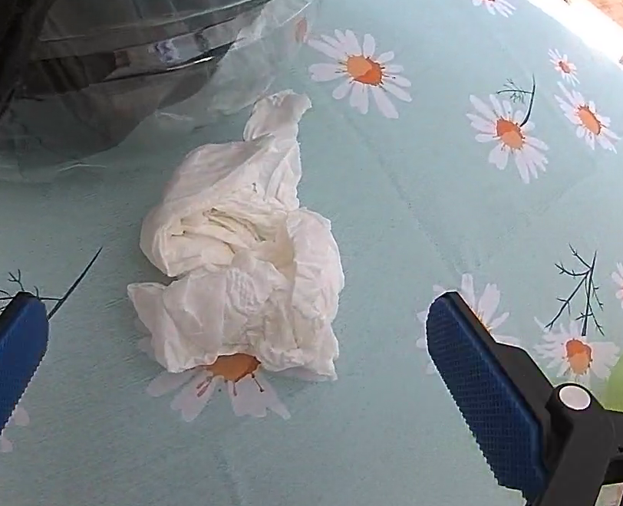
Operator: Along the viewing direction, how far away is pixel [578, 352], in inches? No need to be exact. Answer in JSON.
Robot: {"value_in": 9}
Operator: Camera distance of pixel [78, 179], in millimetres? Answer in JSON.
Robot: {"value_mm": 178}
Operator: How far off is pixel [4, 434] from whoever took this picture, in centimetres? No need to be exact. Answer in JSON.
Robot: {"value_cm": 13}
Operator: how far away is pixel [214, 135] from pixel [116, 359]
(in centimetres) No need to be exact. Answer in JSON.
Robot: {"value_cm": 11}
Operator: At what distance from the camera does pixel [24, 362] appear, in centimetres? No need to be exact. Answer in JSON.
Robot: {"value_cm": 9}
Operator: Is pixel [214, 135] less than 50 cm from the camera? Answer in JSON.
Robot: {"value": true}
